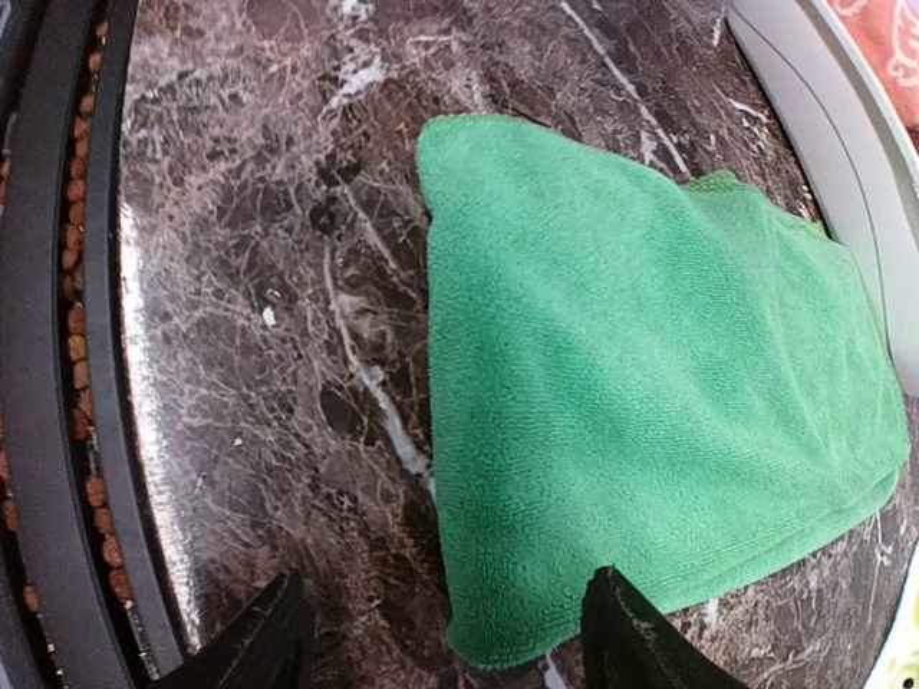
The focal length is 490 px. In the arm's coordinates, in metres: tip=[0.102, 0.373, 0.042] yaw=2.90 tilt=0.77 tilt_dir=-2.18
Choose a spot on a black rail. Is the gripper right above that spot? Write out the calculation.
Black rail: at (58, 361)
Going straight down, the gripper lands at: (409, 569)
Offset right in the image ≈ -0.100 m
Offset up in the image ≈ 0.050 m
Image right, in the arm's axes = (cos(yaw), sin(yaw)) = (cos(2.90), sin(2.90)) = (-0.971, 0.239)
Image up, in the arm's axes = (-sin(yaw), cos(yaw)) = (-0.239, -0.971)
Move = offset right × image right + offset up × image up = -0.100 × (-0.971, 0.239) + 0.050 × (-0.239, -0.971) = (0.085, -0.072) m
New position = tip + move = (0.102, 0.373) + (0.085, -0.072) = (0.187, 0.301) m
Length of the move = √(0.085² + (-0.072)²) = 0.111 m
Lined up (within 0.02 m)? 0.111 ≥ 0.02, so no
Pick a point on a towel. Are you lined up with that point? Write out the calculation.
Towel: at (500, 610)
Going straight down, the gripper lands at: (409, 569)
Offset right in the image ≈ 0.019 m
Offset up in the image ≈ -0.010 m
Image right, in the arm's axes = (cos(yaw), sin(yaw)) = (cos(2.90), sin(2.90)) = (-0.971, 0.239)
Image up, in the arm's axes = (-sin(yaw), cos(yaw)) = (-0.239, -0.971)
Move = offset right × image right + offset up × image up = 0.019 × (-0.971, 0.239) + (-0.010) × (-0.239, -0.971) = (-0.016, 0.014) m
New position = tip + move = (0.102, 0.373) + (-0.016, 0.014) = (0.086, 0.387) m
Length of the move = √((-0.016)² + 0.014²) = 0.021 m
Lined up (within 0.02 m)? 0.021 ≥ 0.02, so no
